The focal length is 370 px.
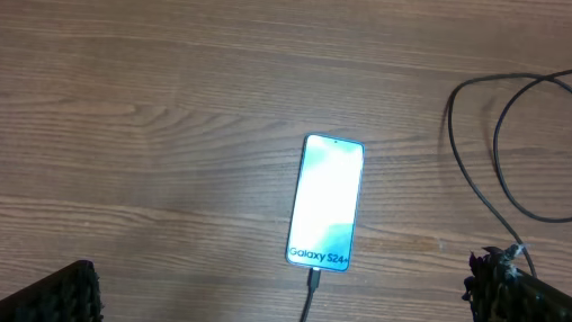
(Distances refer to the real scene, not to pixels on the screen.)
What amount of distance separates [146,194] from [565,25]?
63.6 centimetres

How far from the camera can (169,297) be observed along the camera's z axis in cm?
41.2

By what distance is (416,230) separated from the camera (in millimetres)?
462

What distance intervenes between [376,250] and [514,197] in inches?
7.92

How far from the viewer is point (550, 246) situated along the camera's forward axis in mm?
482

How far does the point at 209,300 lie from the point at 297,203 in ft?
0.49

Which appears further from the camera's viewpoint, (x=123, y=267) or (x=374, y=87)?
(x=374, y=87)

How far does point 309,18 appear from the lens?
49.1 cm

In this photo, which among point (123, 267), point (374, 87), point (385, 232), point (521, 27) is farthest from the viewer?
point (521, 27)

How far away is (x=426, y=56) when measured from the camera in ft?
1.66

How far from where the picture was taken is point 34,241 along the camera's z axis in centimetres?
40.2

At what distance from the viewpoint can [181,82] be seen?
1.488ft

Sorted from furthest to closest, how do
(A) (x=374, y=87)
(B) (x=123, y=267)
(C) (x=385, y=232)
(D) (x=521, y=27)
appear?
(D) (x=521, y=27), (A) (x=374, y=87), (C) (x=385, y=232), (B) (x=123, y=267)

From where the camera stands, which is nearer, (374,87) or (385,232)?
(385,232)

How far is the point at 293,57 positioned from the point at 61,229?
0.35 metres

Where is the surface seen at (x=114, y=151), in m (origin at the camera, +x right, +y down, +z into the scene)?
(-0.205, -0.011, 0.429)

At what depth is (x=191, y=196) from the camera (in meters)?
0.43

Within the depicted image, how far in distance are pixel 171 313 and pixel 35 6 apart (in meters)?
0.41

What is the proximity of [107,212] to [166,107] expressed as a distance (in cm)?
14.1

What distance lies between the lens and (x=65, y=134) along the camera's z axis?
0.42m

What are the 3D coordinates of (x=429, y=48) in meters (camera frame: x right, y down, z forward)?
(0.199, -0.156, 0.508)

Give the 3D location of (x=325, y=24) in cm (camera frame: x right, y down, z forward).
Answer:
(5.4, -18.6, 49.3)

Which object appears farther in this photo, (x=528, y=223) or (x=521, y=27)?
(x=521, y=27)
